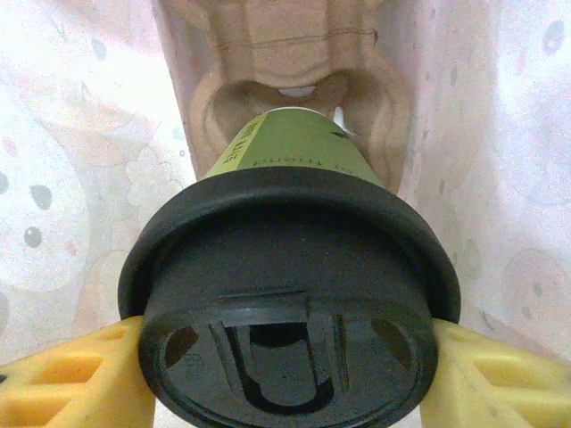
Operator: Depth reading at the cardboard carrier located at (285,53)?
Robot: 15.5 centimetres.
Operator: Depth reading at the spot at (123,55)?
Robot: 12.9 centimetres.
Operator: Depth reading at the spot at (48,57)?
Robot: 9.8 centimetres.
Operator: Depth reading at the spot at (303,300)?
Robot: 6.1 centimetres.
Operator: Depth reading at the bag located at (62,178)?
Robot: 10.4 centimetres.
